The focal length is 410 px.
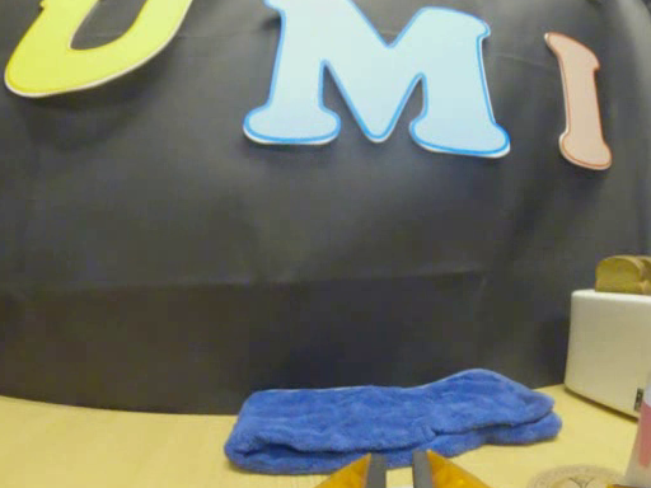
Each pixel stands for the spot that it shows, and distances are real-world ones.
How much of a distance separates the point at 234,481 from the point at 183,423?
6.56 inches

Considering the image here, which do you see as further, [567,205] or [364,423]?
[567,205]

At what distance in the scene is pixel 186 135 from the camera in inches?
19.64

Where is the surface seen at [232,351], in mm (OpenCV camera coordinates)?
(-119, 147, 479)

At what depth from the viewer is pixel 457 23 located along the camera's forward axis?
0.590 metres

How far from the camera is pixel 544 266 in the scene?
558 mm

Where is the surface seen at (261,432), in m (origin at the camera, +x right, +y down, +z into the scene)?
(-0.066, 0.196, 0.339)

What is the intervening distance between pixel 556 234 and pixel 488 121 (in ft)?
0.758

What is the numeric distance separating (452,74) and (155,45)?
1.482 feet

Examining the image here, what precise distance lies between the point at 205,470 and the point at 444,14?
0.816m

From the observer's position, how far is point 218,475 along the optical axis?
0.310m

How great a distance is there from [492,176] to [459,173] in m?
0.057

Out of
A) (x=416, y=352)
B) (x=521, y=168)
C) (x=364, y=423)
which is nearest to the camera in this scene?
(x=364, y=423)

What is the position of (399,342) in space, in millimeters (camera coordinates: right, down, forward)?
(96, 147, 512)

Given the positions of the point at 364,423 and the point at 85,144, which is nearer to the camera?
the point at 364,423

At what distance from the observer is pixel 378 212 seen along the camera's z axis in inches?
20.66

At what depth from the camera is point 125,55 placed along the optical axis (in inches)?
18.88

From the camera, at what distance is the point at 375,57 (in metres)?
0.555

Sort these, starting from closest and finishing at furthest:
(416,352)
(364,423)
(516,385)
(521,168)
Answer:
(364,423) < (516,385) < (416,352) < (521,168)

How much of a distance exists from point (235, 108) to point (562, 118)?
545 mm

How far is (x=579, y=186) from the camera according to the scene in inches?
23.28

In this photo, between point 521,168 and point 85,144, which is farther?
point 521,168

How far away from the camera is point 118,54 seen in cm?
47.8
